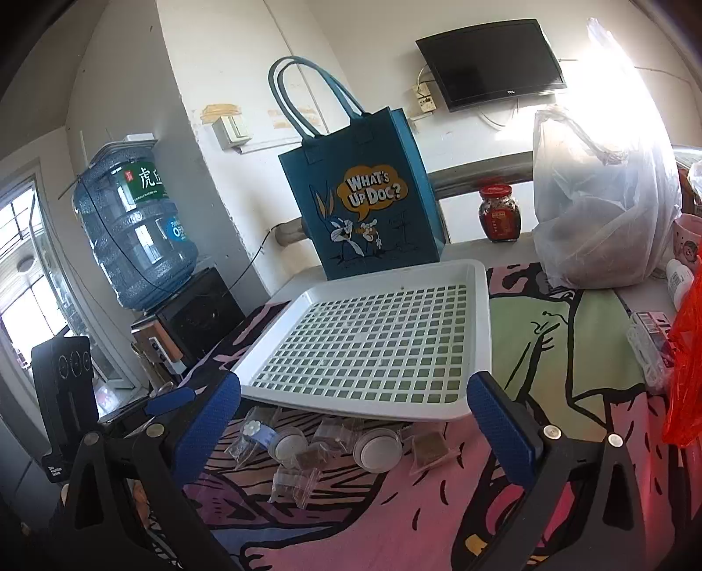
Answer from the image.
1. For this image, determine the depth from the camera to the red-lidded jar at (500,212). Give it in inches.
16.4
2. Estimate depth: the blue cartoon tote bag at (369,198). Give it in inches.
19.2
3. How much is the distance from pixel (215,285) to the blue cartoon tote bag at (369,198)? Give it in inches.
17.0
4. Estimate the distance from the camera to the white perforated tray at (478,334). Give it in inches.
9.1
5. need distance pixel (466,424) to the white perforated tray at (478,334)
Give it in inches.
3.3
